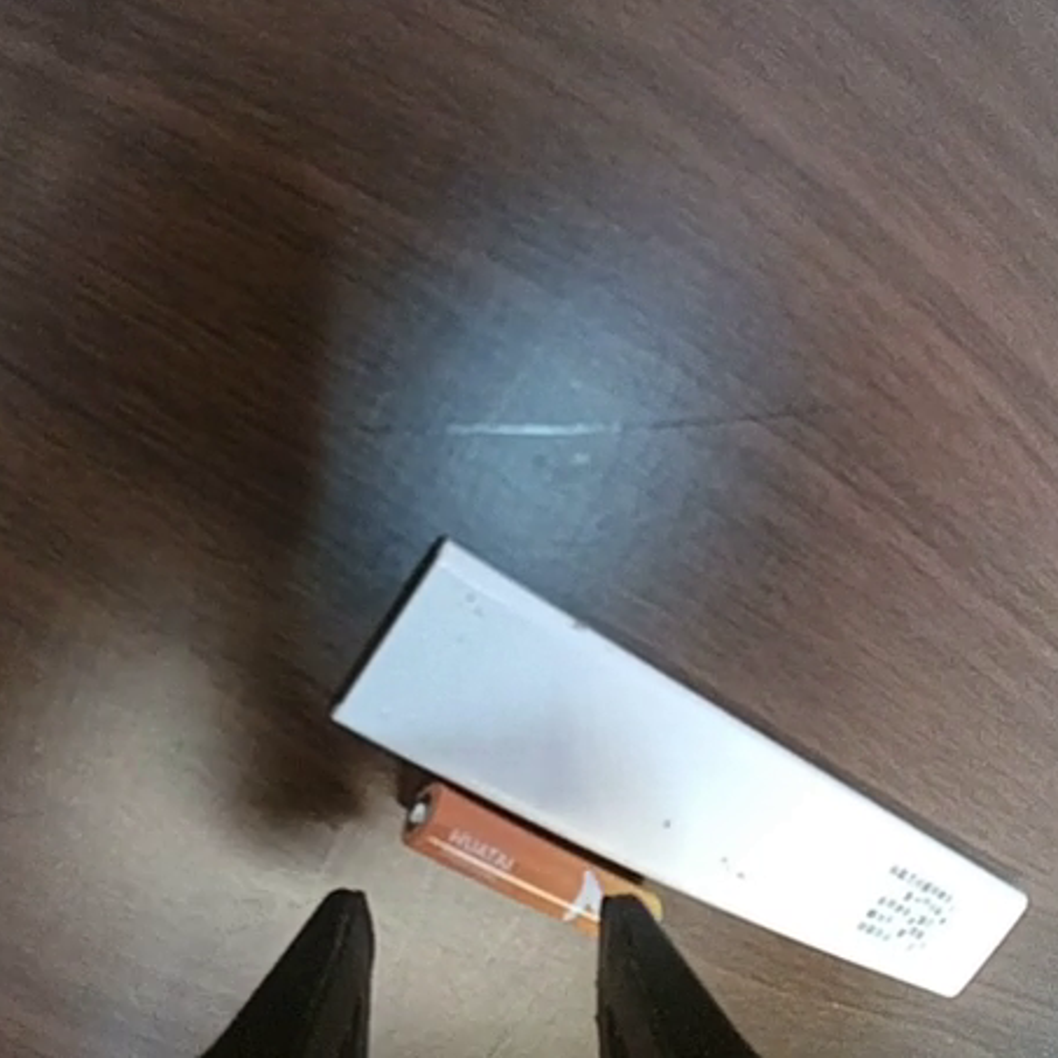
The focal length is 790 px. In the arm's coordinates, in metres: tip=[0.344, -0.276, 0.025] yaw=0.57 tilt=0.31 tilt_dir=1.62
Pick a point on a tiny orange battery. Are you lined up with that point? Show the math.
Tiny orange battery: pixel (451, 830)
Going straight down, the gripper lands at: (471, 879)
Gap right in the picture ~ -0.003 m
Gap up in the picture ~ 0.009 m
Picture right, in the arm's axes = (cos(yaw), sin(yaw)) = (cos(0.57), sin(0.57)) = (0.842, 0.540)
Picture up, in the arm's axes = (-sin(yaw), cos(yaw)) = (-0.540, 0.842)
Move = gap right * picture right + gap up * picture up = -0.003 * (0.842, 0.540) + 0.009 * (-0.540, 0.842) = (-0.007, 0.006) m
New position = tip + move = (0.344, -0.276) + (-0.007, 0.006) = (0.337, -0.270) m
Length of the move = sqrt((-0.007)**2 + 0.006**2) = 0.009 m
Lined up (within 0.02 m)? 0.009 < 0.02, so yes
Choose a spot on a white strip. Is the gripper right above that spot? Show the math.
White strip: pixel (489, 690)
Going straight down, the gripper lands at: (471, 879)
Gap right in the picture ~ 0.003 m
Gap up in the picture ~ 0.028 m
Picture right, in the arm's axes = (cos(yaw), sin(yaw)) = (cos(0.57), sin(0.57)) = (0.842, 0.540)
Picture up, in the arm's axes = (-sin(yaw), cos(yaw)) = (-0.540, 0.842)
Move = gap right * picture right + gap up * picture up = 0.003 * (0.842, 0.540) + 0.028 * (-0.540, 0.842) = (-0.013, 0.025) m
New position = tip + move = (0.344, -0.276) + (-0.013, 0.025) = (0.331, -0.251) m
Length of the move = sqrt((-0.013)**2 + 0.025**2) = 0.028 m
Lined up (within 0.02 m)? 0.028 >= 0.02, so no
